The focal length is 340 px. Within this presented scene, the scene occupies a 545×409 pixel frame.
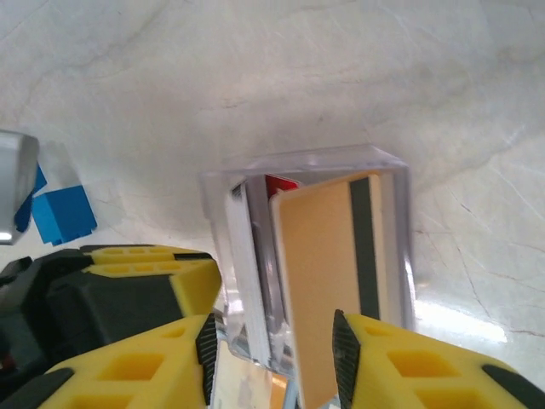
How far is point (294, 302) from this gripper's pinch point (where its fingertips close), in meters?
0.03

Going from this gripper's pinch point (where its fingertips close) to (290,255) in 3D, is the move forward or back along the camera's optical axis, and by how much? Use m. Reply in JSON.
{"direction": "forward", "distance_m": 0.023}

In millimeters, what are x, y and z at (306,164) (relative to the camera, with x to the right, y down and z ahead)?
(21, -22, 183)

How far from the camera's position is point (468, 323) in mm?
166

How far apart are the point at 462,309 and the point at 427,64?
12.0 cm

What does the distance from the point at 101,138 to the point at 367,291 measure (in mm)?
227

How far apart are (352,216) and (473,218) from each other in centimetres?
6.5

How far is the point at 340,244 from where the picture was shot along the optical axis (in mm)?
131

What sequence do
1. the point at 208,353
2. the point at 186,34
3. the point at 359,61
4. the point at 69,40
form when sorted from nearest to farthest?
the point at 208,353 → the point at 359,61 → the point at 186,34 → the point at 69,40

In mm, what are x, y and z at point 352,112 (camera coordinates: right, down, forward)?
(42, -47, 168)

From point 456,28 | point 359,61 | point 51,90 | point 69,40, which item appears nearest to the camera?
point 456,28

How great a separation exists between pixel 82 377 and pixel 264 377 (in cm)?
19.3

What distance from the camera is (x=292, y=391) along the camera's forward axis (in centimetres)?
21.8

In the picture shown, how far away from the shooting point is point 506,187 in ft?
0.48

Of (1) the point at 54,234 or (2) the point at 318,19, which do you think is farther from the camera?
(1) the point at 54,234

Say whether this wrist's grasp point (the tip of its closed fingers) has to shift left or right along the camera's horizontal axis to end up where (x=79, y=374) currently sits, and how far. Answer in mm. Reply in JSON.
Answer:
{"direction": "left", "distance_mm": 36}

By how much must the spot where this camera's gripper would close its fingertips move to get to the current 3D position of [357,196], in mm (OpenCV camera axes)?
(34, -39, 41)

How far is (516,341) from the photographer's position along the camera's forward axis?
15.8 centimetres

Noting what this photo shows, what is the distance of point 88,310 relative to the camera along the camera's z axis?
13.2cm

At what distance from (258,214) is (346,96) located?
7.5cm

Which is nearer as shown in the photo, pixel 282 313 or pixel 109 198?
pixel 282 313

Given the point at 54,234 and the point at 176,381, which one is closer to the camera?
the point at 176,381

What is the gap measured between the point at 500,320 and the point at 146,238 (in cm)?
23.5

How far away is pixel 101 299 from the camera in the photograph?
132mm

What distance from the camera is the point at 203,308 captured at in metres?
0.16

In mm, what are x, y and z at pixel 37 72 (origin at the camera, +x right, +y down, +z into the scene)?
(-193, -111, 278)

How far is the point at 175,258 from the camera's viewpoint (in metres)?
0.18
